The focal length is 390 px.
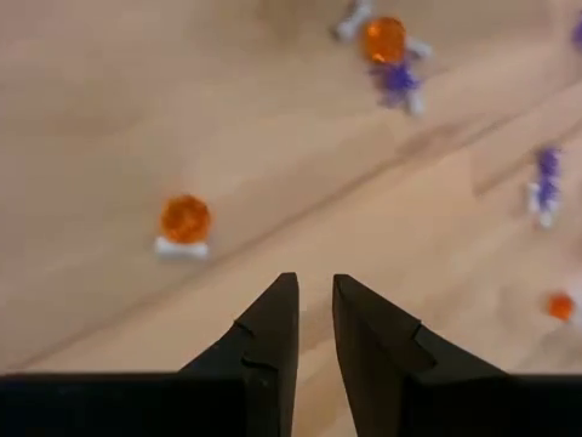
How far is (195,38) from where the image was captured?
178 mm

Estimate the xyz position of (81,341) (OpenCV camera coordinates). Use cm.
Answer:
(-9.6, 5.7, 17.7)

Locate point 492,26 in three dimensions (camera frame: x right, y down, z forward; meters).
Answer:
(0.137, -0.131, 0.270)

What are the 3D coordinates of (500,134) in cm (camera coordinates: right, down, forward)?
(15.5, -6.3, 29.4)

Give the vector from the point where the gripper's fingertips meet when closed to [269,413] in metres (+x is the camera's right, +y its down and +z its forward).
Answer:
(-0.010, 0.003, -0.063)

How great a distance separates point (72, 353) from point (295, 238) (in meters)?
0.124

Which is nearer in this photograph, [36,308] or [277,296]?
[277,296]

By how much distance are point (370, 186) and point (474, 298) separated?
147mm

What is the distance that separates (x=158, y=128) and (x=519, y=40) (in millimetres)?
265

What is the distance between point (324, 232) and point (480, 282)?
6.36 inches

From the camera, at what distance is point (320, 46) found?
0.687ft

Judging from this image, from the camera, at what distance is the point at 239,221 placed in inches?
8.05

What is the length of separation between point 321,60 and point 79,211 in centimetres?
14.2

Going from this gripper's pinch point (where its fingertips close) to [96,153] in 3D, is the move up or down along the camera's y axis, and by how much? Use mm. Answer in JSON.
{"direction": "up", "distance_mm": 48}

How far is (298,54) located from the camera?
0.204 meters

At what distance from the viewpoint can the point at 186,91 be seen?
0.180 m

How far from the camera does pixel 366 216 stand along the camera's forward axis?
24.6cm

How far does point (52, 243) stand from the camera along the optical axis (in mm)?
164

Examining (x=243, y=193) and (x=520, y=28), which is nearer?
(x=243, y=193)

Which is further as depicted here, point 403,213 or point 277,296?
point 403,213

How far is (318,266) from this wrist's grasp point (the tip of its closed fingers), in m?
0.126

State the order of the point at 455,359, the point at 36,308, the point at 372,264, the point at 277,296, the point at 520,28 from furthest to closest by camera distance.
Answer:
the point at 520,28
the point at 372,264
the point at 36,308
the point at 277,296
the point at 455,359

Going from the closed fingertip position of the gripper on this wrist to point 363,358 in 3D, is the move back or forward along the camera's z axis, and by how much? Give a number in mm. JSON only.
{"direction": "back", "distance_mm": 31}

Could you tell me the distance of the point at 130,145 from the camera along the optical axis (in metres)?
0.172

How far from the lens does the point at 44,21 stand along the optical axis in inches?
5.88

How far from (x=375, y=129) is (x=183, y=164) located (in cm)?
11.7

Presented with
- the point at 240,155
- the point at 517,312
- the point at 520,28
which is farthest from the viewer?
the point at 517,312
